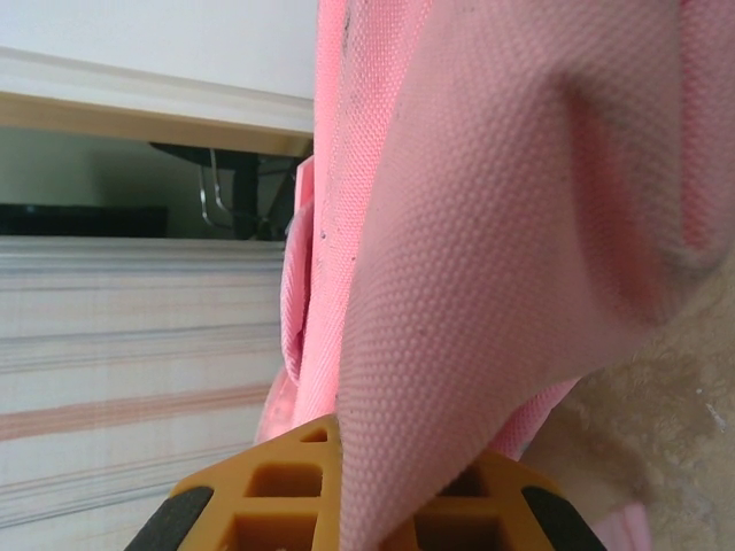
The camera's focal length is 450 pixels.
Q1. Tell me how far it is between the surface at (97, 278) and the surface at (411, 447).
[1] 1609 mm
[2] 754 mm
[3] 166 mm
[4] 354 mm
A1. [2] 754 mm

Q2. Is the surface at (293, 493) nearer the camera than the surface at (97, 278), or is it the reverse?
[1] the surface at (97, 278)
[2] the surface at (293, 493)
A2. [2] the surface at (293, 493)

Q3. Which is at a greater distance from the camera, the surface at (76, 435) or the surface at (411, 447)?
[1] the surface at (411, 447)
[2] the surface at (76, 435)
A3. [2] the surface at (76, 435)

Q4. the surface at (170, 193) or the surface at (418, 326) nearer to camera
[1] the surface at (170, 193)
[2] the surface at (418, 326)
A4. [2] the surface at (418, 326)

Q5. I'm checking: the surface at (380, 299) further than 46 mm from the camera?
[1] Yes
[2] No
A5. [1] Yes

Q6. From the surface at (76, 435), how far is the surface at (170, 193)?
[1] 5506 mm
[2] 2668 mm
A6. [2] 2668 mm

